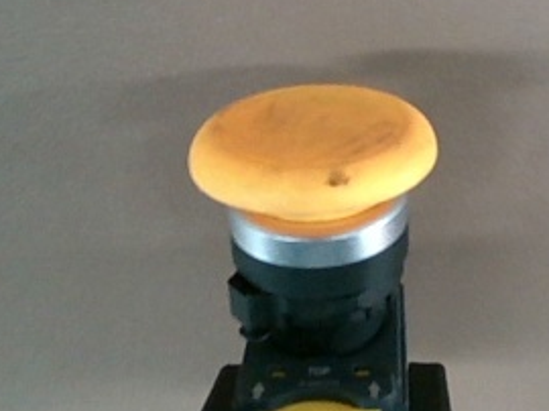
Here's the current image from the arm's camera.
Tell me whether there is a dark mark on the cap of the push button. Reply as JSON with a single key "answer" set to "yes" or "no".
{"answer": "yes"}
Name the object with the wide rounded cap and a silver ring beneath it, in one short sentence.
It is a mushroom-head push button.
Could you work out the distance between the orange-capped button near (312, 224) and the spot at pixel (137, 403)? Answer in centimeters. Return JSON.
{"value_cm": 10.4}
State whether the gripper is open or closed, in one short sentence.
The gripper's fingers aren't visible in the photo, so it can't be told whether it is open or closed.
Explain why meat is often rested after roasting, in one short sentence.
Resting lets the juices settle back into the meat so that fewer run out when it is carved.
